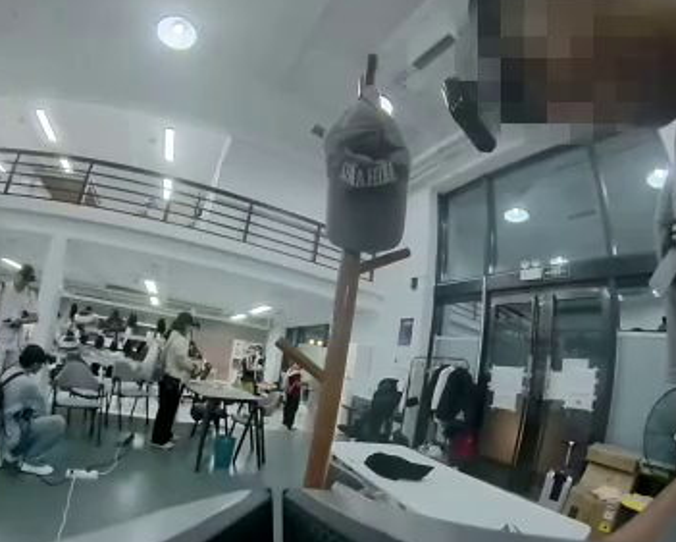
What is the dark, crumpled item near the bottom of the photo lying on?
The dark, crumpled item is lying on a white table.
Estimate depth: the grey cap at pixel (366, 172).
roughly 0.357 m
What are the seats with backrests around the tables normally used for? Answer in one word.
Sitting
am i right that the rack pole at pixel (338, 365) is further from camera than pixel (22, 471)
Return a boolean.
false
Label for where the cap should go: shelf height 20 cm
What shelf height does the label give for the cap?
The label gives a shelf height of 20 cm for the cap.
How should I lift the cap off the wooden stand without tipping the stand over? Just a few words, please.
Lift it gently straight up.
